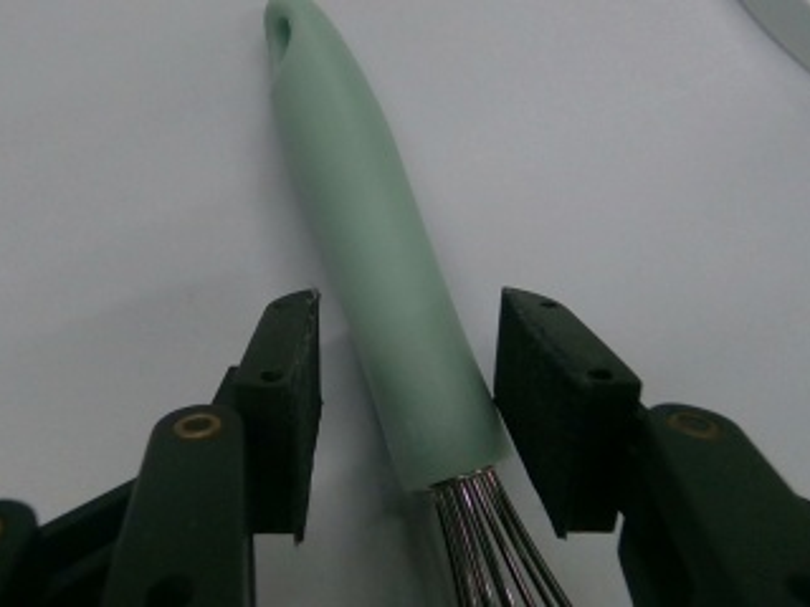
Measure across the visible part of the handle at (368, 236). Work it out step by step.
Actual span ≈ 2.2 cm
Edge pixels: (322, 253), (420, 219)
Span in the image = √((420 - 322)² + (253 - 219)²) = 104 px
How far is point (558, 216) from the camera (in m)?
0.14
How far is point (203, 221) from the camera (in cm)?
13.4
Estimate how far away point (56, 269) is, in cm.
12.9
